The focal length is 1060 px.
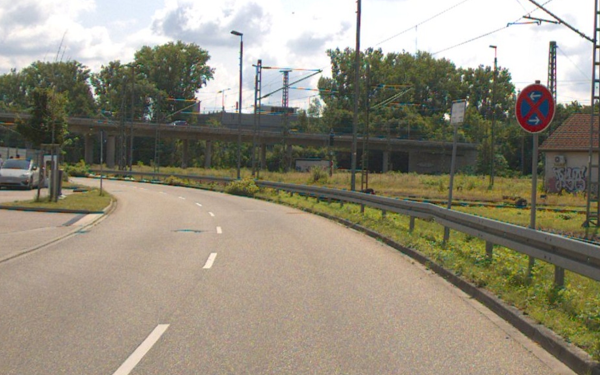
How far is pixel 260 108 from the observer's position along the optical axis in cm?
6206

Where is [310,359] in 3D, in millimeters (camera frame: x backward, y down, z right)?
(-8708, 1350, 89)

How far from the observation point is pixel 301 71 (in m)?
63.0

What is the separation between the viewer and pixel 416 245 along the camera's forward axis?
1962cm

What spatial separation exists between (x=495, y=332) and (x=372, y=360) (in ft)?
6.15

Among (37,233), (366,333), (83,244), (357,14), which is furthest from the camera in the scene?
(357,14)

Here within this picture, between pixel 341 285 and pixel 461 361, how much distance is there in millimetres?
5970

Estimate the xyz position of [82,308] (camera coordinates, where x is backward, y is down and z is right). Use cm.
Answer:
(-1227, 131, -248)

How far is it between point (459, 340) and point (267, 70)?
53.2 meters

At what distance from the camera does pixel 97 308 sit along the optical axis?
12260 mm

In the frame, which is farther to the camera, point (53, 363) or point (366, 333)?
point (366, 333)

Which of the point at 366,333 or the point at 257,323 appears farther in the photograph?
the point at 257,323

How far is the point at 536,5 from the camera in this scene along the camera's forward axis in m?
31.6

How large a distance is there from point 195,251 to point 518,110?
879 cm

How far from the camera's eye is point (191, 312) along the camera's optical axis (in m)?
11.9

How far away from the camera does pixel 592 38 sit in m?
32.1

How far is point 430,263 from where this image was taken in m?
16.9

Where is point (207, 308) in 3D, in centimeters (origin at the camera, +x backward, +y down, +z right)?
(-1218, 132, -105)

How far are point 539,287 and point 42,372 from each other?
20.8 feet

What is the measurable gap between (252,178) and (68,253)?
3958cm

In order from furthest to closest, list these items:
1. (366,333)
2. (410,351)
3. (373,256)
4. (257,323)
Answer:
(373,256) > (257,323) > (366,333) > (410,351)

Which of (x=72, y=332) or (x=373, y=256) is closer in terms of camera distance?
(x=72, y=332)

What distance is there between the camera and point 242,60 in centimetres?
7243
